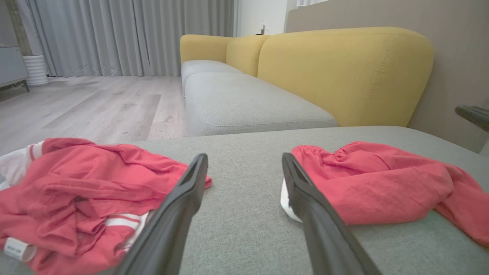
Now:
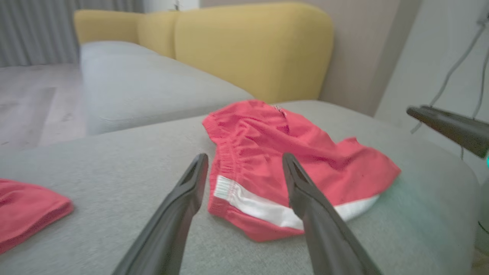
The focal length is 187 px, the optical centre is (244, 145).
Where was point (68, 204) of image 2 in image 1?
[210, 180]
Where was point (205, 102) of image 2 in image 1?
[288, 118]
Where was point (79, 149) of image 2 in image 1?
[204, 144]
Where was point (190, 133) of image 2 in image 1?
[284, 144]
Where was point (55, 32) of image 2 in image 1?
[164, 51]
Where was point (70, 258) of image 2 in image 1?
[214, 216]
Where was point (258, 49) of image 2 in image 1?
[344, 72]
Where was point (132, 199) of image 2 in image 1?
[249, 186]
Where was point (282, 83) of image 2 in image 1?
[367, 106]
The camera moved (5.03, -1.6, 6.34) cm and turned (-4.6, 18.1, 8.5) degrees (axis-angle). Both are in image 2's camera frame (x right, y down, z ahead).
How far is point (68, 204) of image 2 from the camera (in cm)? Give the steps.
In image 1: (210, 180)
Lens distortion: too large to triangulate
Depth by eye: about 17.5 cm
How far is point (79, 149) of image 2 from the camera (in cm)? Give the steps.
In image 1: (204, 144)
Lens distortion: too large to triangulate
Depth by eye: about 27.2 cm
